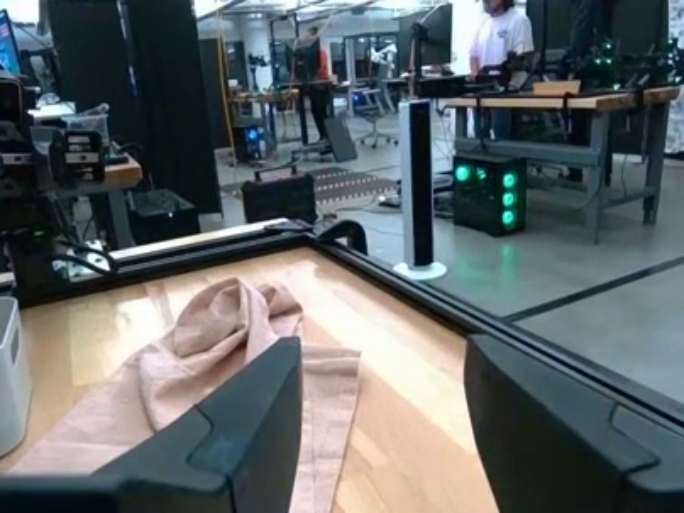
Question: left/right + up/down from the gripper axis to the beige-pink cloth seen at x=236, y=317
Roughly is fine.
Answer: 10 centimetres left, 17 centimetres down

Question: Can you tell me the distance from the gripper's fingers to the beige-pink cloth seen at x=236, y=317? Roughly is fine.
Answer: 42 centimetres

